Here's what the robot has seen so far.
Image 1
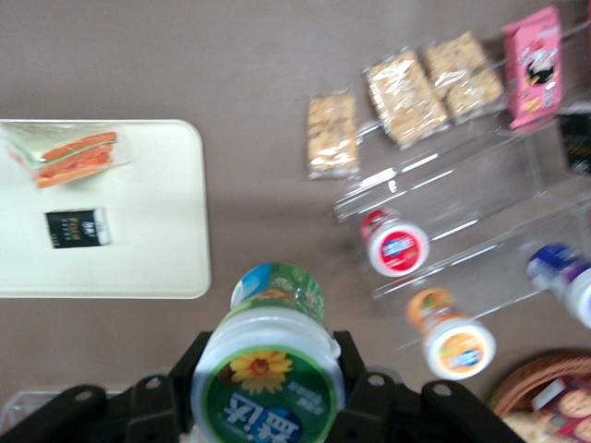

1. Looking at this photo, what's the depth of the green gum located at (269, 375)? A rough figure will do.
About 12 cm.
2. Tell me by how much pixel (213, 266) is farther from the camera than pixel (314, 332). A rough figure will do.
Pixel (213, 266) is 42 cm farther back.
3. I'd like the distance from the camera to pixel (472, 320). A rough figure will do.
32 cm from the camera.
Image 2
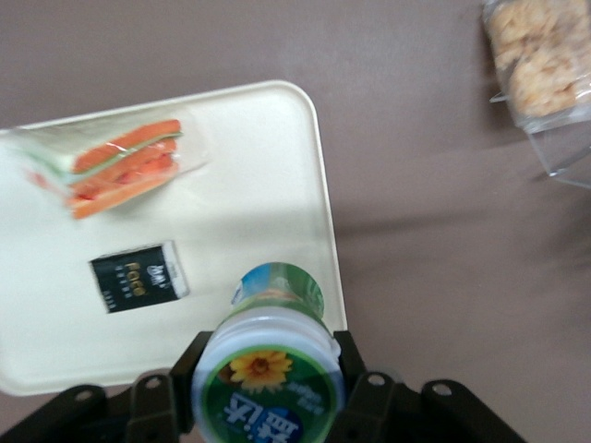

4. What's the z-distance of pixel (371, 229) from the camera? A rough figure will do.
Roughly 33 cm from the viewpoint.
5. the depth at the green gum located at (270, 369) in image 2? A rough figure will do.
Roughly 12 cm.
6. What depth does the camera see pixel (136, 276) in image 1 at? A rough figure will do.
Roughly 54 cm.
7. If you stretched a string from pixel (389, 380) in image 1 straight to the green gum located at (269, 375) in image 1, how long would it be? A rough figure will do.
My estimate is 4 cm.
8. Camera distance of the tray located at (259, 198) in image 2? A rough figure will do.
33 cm.
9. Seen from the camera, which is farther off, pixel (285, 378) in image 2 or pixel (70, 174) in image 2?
My answer is pixel (70, 174) in image 2.
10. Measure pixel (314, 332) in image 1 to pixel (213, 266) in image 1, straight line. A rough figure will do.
Roughly 44 cm.
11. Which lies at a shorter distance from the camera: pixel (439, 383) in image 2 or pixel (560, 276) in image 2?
Pixel (439, 383) in image 2 is in front.
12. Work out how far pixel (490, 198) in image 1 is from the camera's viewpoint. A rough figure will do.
Pixel (490, 198) in image 1 sits about 51 cm away.
